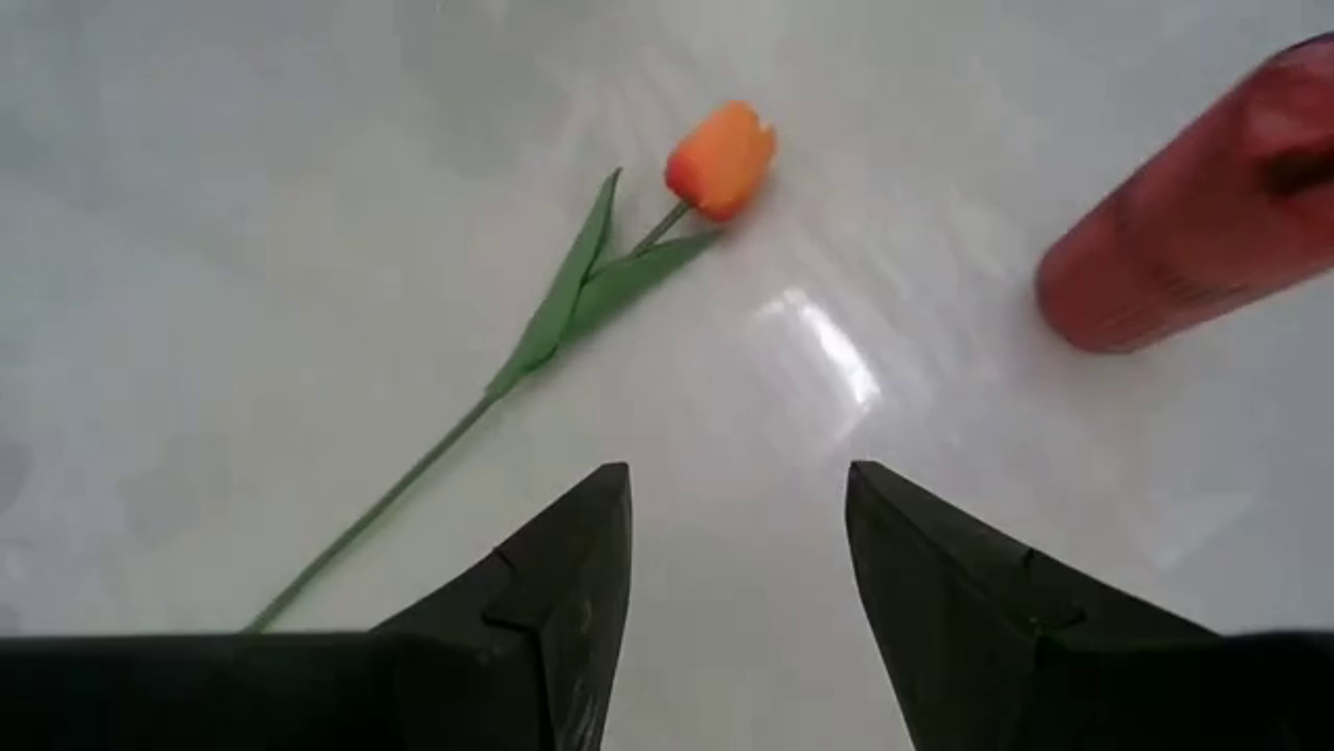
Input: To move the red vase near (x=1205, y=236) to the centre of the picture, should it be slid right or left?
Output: left
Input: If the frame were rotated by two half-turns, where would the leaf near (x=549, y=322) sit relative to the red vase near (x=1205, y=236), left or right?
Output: left
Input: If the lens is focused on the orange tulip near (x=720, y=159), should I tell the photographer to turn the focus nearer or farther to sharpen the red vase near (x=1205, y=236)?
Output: nearer
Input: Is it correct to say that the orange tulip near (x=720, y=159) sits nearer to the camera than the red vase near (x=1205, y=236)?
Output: no
